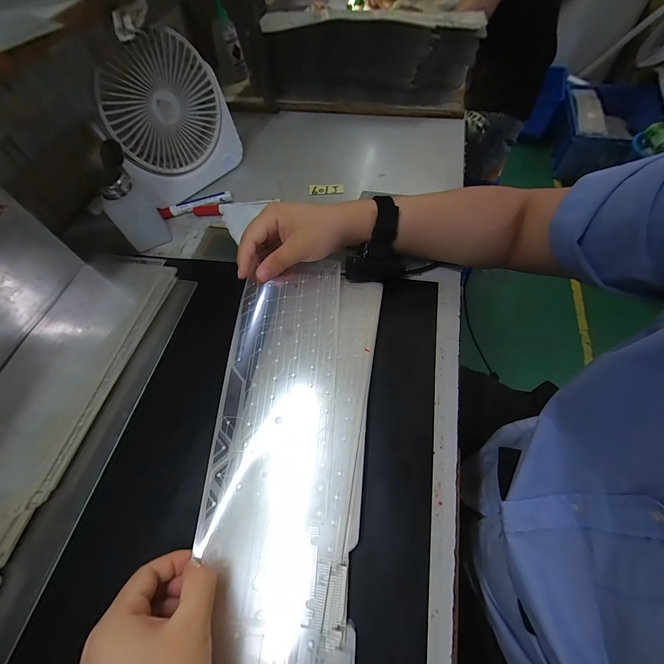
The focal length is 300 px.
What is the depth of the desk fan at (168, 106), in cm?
43.5
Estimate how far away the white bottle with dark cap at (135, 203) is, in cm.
41.3
